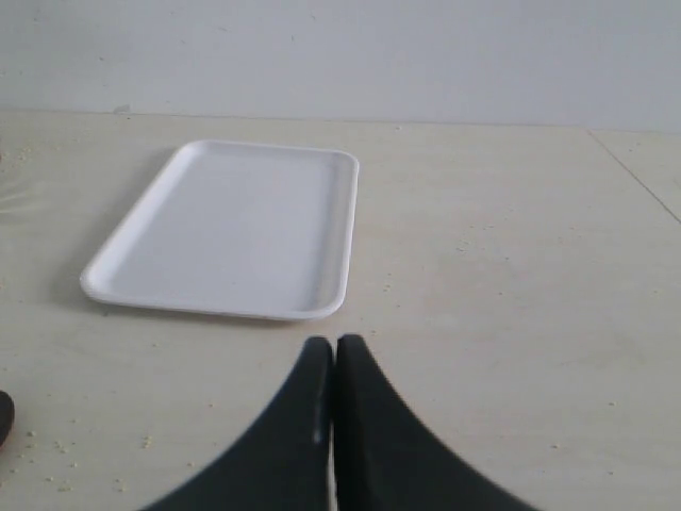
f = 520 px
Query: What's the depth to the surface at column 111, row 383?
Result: 12.8 in
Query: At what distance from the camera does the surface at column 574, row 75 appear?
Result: 25.5 in
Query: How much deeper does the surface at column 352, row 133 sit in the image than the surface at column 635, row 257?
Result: 7.3 in
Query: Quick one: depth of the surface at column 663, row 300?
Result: 16.5 in
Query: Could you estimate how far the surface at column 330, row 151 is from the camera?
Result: 23.0 in
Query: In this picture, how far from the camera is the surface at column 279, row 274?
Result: 16.5 in
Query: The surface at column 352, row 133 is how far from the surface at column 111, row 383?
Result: 16.7 in
